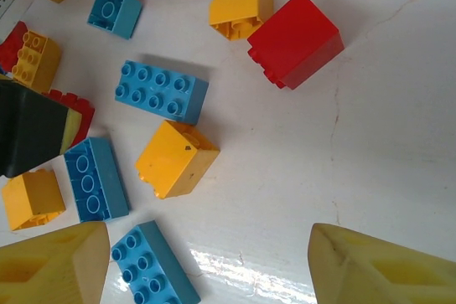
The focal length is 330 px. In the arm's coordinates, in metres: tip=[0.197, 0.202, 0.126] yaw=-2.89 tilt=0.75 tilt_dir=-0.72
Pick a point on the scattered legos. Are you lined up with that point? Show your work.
Scattered legos: at (162, 92)
Where the gripper would land if lowered vertically: (297, 201)
Error right in the picture ≈ -0.086 m
Error up in the picture ≈ 0.070 m
Picture right, in the arm's axes = (cos(yaw), sin(yaw)) = (cos(-2.89), sin(-2.89)) = (-0.969, -0.249)
Picture up, in the arm's axes = (-sin(yaw), cos(yaw)) = (0.249, -0.969)
Move = error right × picture right + error up × picture up = -0.086 × (-0.969, -0.249) + 0.070 × (0.249, -0.969) = (0.101, -0.046) m
Goal = tip + move = (0.197, 0.202) + (0.101, -0.046) = (0.298, 0.156) m
Length of the move = √(0.101² + (-0.046)²) = 0.111 m
Lined up (within 0.02 m)? 0.111 ≥ 0.02, so no
